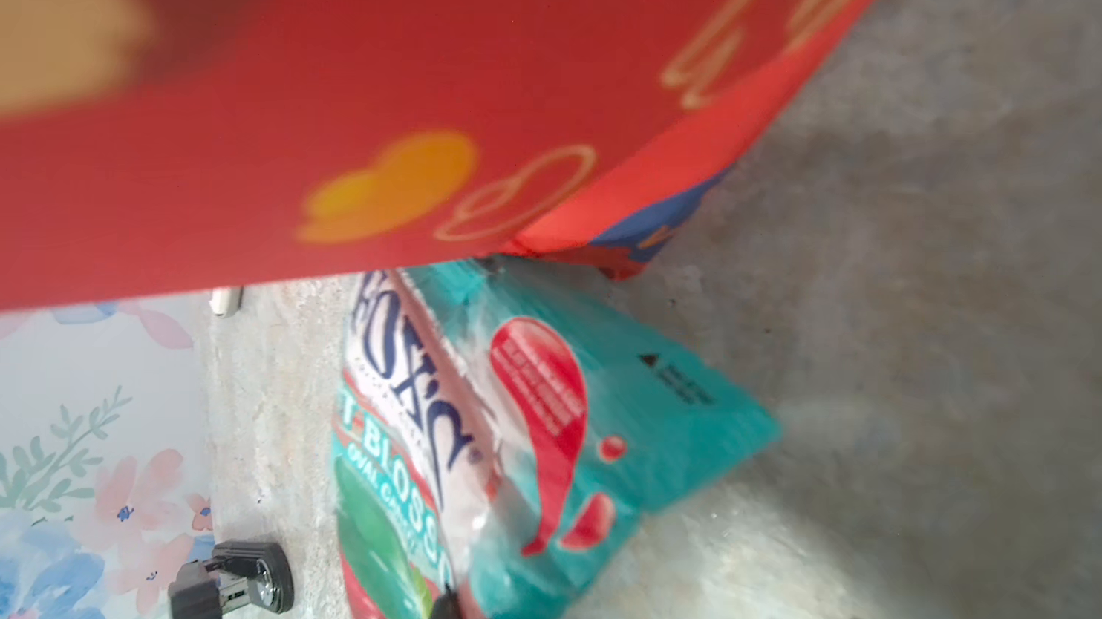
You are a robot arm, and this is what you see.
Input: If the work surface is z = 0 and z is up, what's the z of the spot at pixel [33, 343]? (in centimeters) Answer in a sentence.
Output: Its height is 10.0 cm.
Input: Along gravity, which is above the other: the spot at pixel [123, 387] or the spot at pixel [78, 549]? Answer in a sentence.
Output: The spot at pixel [78, 549] is higher.
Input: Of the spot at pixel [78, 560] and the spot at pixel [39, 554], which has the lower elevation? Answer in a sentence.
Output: The spot at pixel [78, 560] is lower.
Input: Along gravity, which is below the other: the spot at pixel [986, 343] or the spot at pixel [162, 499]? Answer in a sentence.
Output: The spot at pixel [986, 343] is lower.
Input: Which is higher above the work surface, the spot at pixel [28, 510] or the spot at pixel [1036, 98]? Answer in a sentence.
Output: The spot at pixel [28, 510] is higher.
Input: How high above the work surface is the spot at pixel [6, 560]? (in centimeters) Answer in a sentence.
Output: Its height is 13.7 cm.
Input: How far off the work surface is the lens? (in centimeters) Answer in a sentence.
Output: The camera is at 11.4 cm.
